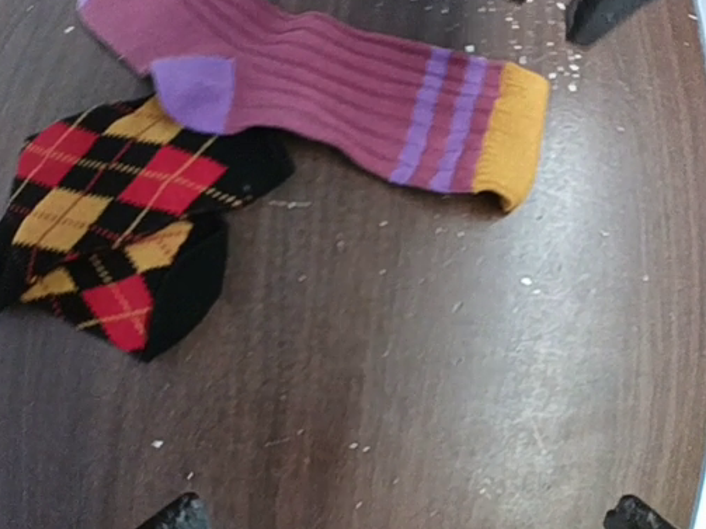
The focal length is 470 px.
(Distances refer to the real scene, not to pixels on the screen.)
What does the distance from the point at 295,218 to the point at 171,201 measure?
5.9 centimetres

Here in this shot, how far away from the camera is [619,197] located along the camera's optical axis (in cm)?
22.1

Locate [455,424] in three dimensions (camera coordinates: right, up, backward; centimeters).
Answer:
(4.6, -7.3, -20.3)

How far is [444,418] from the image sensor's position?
0.204m

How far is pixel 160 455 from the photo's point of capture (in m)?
0.202

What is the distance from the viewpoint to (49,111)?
0.763 ft

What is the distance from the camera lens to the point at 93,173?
8.35 inches

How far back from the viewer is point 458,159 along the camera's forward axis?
0.695ft

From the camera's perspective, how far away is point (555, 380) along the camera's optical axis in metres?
0.206

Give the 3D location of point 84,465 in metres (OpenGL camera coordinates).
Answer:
(-0.139, -0.099, -0.200)

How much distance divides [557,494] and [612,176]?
168 mm

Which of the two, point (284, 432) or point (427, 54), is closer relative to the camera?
point (284, 432)

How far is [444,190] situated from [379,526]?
15.9cm

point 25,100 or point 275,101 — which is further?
point 25,100

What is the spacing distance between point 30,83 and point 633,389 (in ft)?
1.275

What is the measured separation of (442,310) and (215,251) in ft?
0.350

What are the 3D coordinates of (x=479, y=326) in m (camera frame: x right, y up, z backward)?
(0.058, -0.028, -0.211)

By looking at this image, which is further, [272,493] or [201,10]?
[201,10]

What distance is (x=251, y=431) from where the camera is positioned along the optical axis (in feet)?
0.668

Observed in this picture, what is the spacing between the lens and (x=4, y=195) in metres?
0.225

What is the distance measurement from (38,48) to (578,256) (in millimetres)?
346
